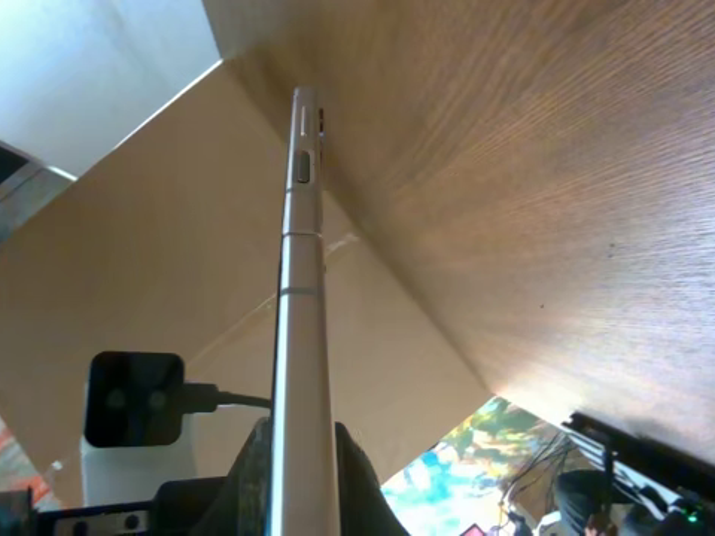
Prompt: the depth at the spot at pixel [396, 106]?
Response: The spot at pixel [396, 106] sits about 40.3 centimetres away.

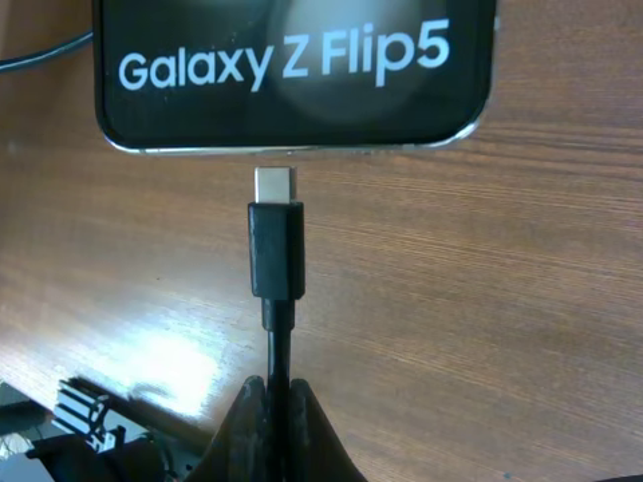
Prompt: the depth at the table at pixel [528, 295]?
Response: The table at pixel [528, 295] sits about 34.5 centimetres away.

